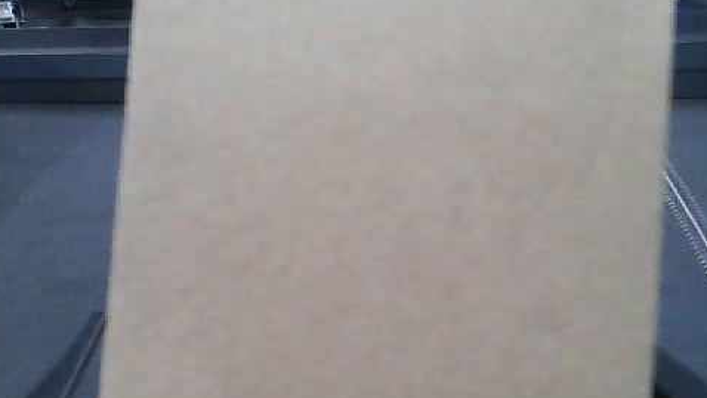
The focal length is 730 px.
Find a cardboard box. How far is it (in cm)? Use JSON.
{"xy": [397, 167], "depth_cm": 7.6}
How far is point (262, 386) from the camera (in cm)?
7.7
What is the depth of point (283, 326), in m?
0.077
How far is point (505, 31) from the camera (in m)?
0.076
